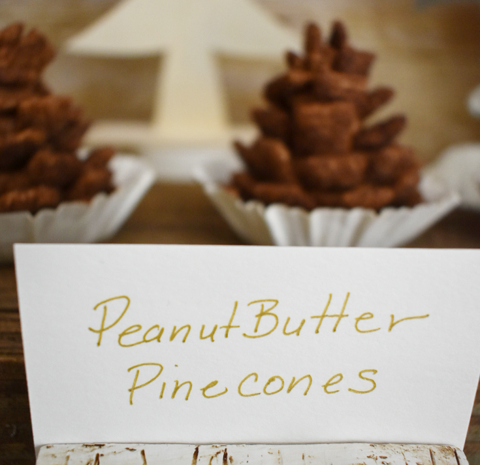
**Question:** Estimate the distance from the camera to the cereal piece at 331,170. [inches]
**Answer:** 7.2 inches

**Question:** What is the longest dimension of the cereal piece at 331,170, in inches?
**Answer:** 0.7 inches

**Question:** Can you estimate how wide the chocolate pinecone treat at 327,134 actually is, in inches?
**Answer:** 2.0 inches

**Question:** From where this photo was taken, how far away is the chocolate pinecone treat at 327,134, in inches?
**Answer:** 7.3 inches

